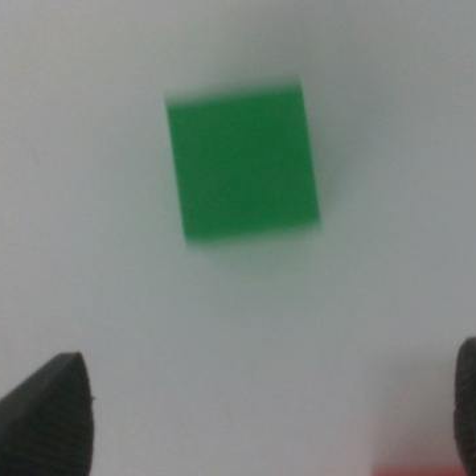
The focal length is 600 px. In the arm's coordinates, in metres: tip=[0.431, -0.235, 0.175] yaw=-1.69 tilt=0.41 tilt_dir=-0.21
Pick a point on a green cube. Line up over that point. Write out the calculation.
Green cube: at (241, 161)
Spot straight below the gripper: (260, 323)
Gap right in the image ~ -0.007 m
Gap up in the image ~ 0.061 m
Image right, in the arm's axes = (cos(yaw), sin(yaw)) = (cos(-1.69), sin(-1.69)) = (-0.119, -0.993)
Image up, in the arm's axes = (-sin(yaw), cos(yaw)) = (0.993, -0.119)
Move = gap right * image right + gap up * image up = -0.007 * (-0.119, -0.993) + 0.061 * (0.993, -0.119) = (0.061, 0.000) m
Goal = tip + move = (0.431, -0.235) + (0.061, 0.000) = (0.492, -0.235) m
Distance to move = sqrt(0.061**2 + 0.000**2) = 0.061 m
Lined up already (within 0.02 m)? 0.061 >= 0.02, so no
